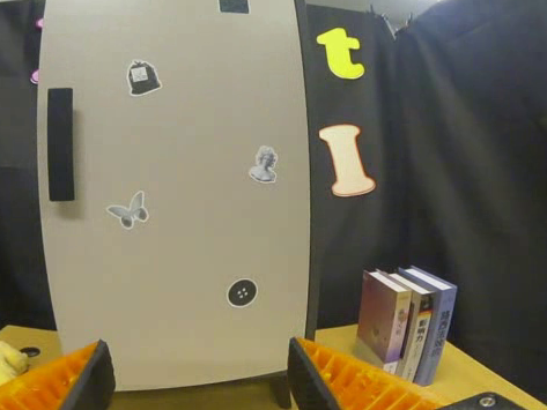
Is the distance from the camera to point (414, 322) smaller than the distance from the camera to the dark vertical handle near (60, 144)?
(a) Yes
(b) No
(b) No
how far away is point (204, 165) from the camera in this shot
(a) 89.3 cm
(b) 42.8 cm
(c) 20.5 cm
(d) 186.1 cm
(b) 42.8 cm
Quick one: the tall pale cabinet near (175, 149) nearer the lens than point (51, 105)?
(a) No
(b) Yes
(a) No
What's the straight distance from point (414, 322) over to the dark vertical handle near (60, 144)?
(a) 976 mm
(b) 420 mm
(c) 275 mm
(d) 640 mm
(d) 640 mm
